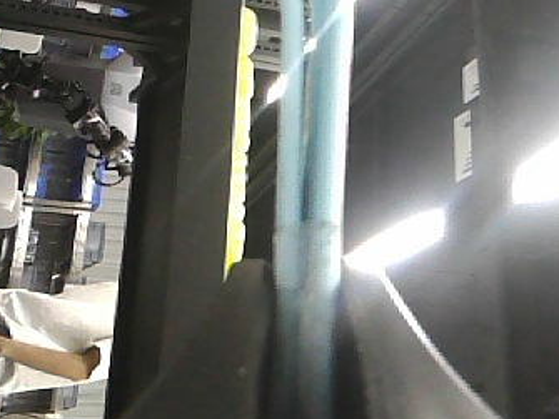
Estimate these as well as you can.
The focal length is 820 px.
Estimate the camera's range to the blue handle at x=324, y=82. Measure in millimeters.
123 mm or so.
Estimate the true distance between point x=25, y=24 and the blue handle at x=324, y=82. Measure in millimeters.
It comes to 1898 mm.
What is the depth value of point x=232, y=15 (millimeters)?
It's about 1613 mm away.
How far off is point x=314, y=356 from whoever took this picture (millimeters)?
Close to 103 mm.
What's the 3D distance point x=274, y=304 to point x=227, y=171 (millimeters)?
Roughly 1430 mm in a straight line.
